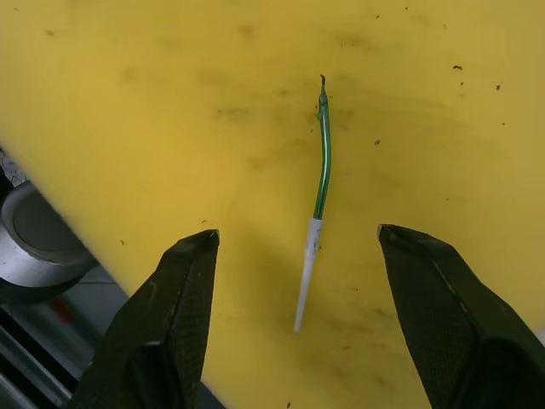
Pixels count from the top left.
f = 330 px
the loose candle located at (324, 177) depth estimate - 12.5 cm.
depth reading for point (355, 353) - 13.1 cm.
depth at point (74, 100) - 12.7 cm.
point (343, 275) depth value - 12.8 cm.
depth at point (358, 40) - 11.9 cm.
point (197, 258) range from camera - 8.1 cm.
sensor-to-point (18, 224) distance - 25.7 cm.
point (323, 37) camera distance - 12.0 cm.
